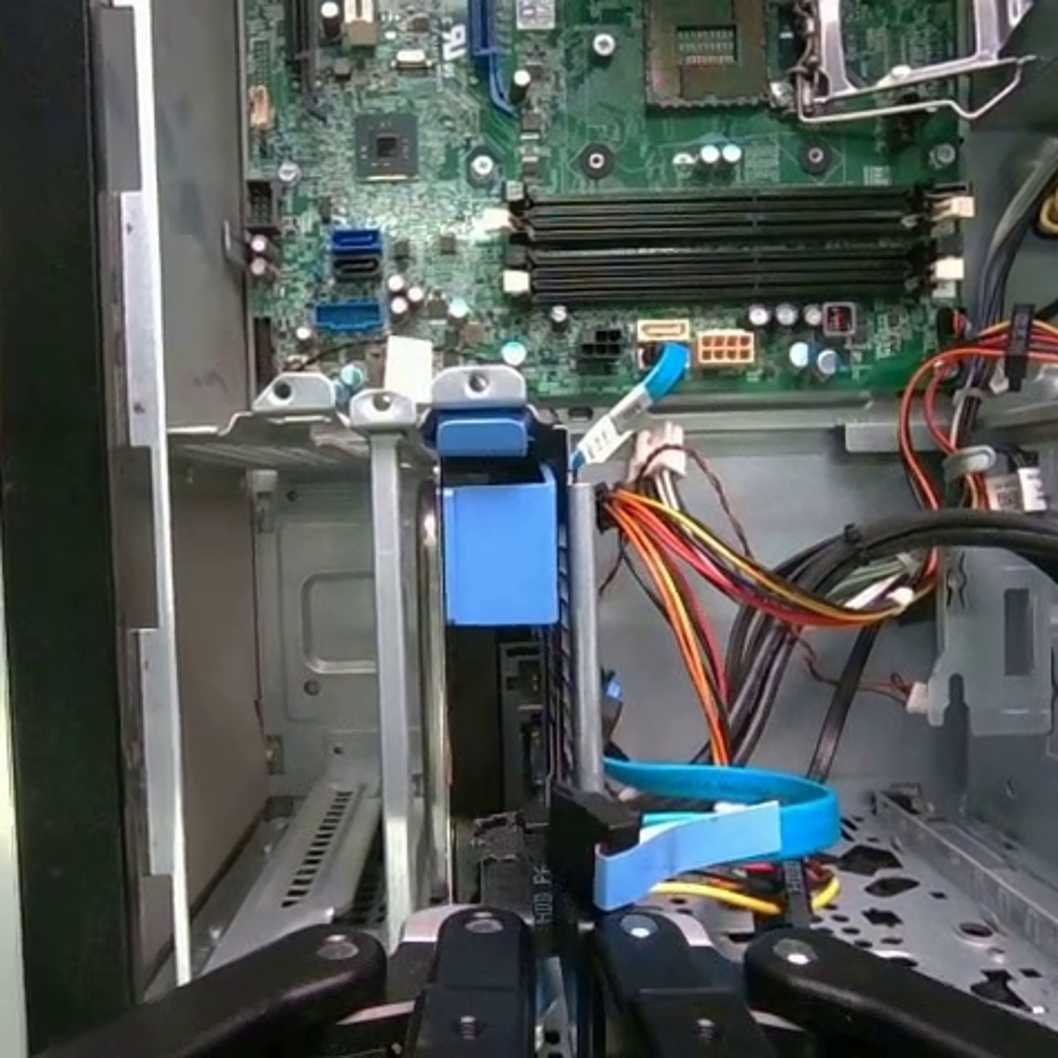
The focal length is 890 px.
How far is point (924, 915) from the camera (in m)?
0.243
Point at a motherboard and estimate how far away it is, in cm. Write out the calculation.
Position in the image: (551, 180)
Edges: (247, 193), (942, 193)
Apparent size = 942 - 247 = 695 px
Physical size ≈ 23.5 cm
Depth = focal length × physical size / apparent size = 890 × 23.5 / 695 = 30.1 cm
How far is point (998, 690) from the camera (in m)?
0.270
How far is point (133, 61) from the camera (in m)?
0.156
